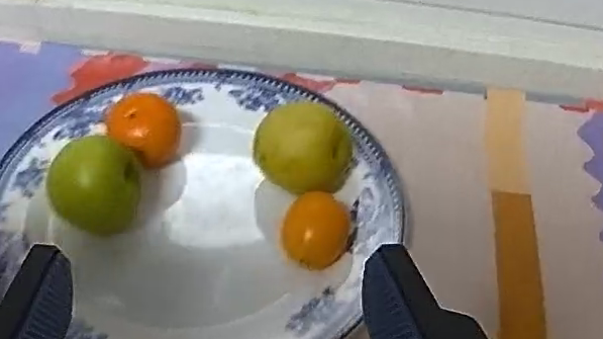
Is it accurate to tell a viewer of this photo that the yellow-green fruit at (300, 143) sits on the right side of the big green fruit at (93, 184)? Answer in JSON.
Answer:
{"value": "yes"}
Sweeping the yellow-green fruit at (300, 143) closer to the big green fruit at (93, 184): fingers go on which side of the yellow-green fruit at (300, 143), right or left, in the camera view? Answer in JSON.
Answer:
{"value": "right"}
